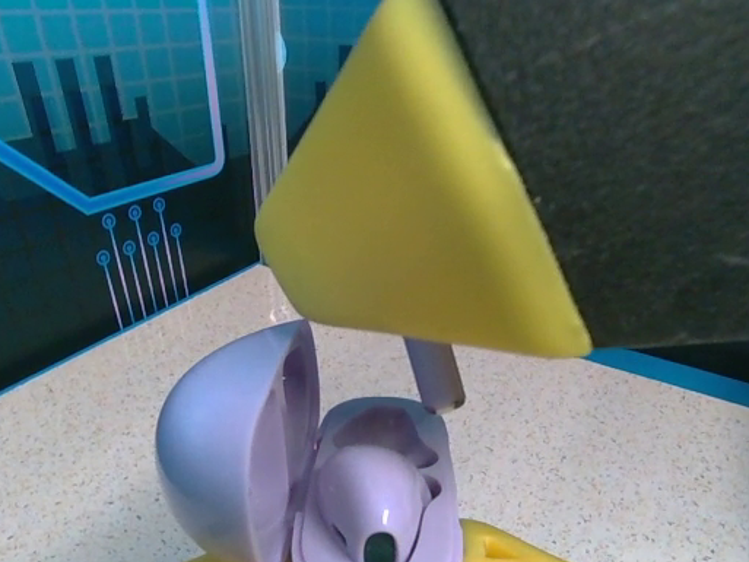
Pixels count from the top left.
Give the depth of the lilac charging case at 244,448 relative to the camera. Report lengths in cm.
The camera is 7 cm from the lilac charging case at 244,448.
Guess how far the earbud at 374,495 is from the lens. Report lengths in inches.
Maybe 3 in.
